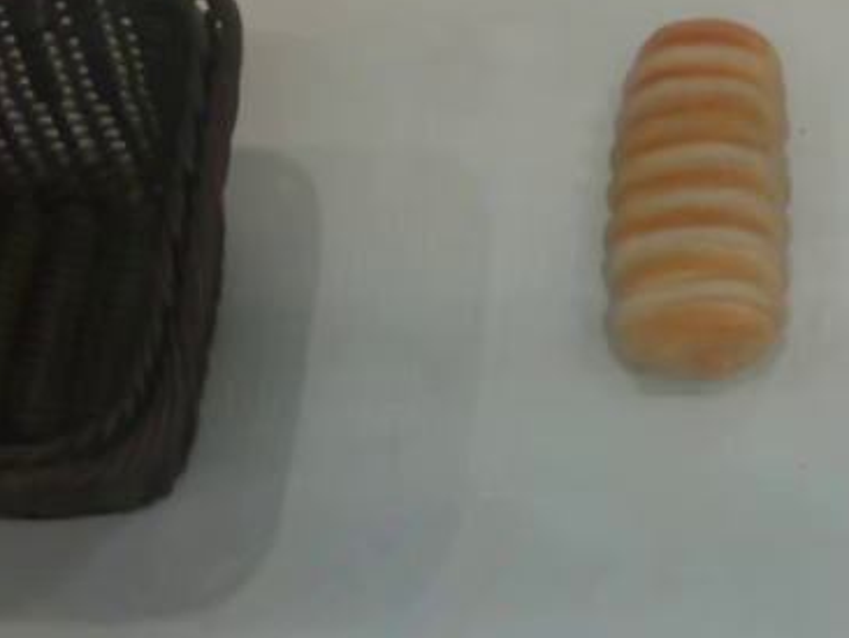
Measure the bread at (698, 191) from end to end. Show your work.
Physical size ≈ 12.8 cm
Edges: (698, 19), (698, 379)
Apparent size = 379 − 19 = 360 px
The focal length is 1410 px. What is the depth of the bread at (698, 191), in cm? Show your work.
Depth = focal length × physical size / apparent size = 1410 × 12.8 / 360 = 50.1 cm
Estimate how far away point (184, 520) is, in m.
0.50
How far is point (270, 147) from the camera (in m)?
0.57
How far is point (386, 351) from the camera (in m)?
0.53
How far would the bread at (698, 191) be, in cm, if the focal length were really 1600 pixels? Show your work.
Depth = focal length × physical size / apparent size = 1600 × 12.8 / 360 = 56.9 cm
